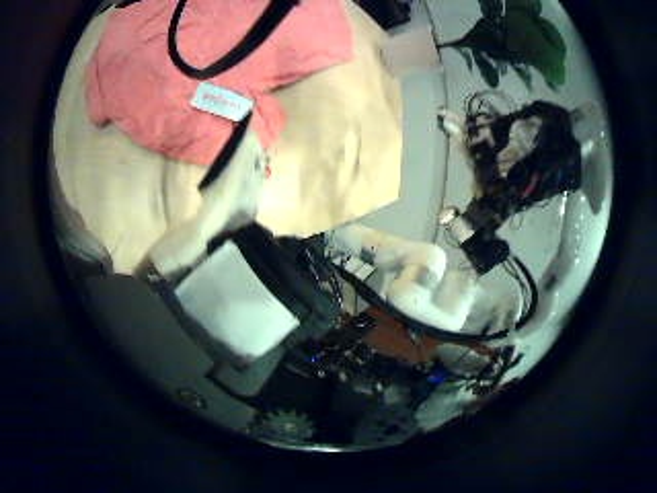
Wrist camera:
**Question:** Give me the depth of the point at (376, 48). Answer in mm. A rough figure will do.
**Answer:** 492 millimetres

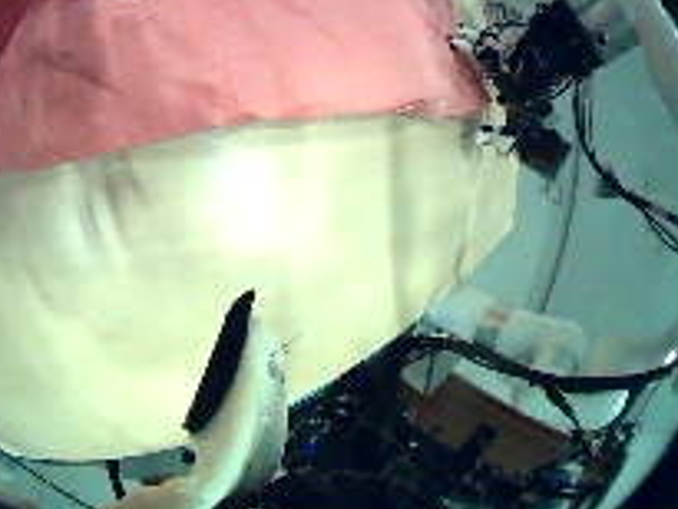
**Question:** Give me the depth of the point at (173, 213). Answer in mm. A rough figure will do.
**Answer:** 143 millimetres

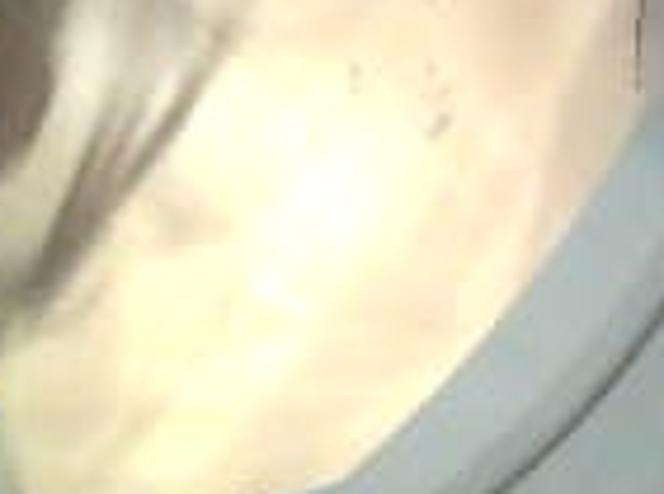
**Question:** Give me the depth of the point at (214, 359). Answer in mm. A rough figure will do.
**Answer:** 159 millimetres

